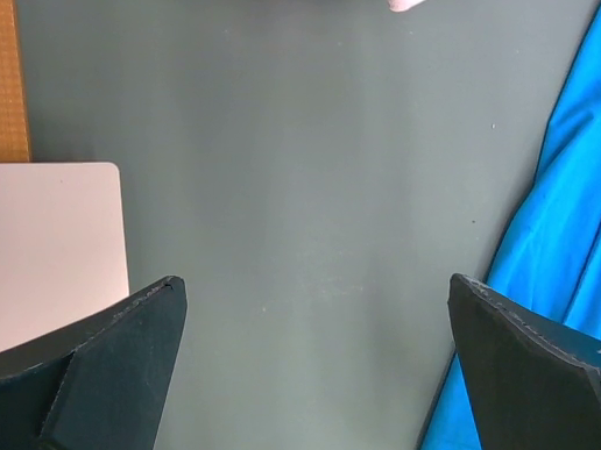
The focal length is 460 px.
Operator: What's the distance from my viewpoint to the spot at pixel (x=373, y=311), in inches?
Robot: 14.0
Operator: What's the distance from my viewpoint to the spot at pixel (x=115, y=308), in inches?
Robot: 4.5
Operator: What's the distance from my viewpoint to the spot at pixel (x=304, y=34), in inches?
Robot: 13.0
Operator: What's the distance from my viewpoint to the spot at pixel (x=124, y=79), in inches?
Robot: 11.4
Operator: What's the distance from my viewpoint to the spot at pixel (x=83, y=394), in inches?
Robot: 3.4
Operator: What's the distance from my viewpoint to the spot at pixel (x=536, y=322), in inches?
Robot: 3.9
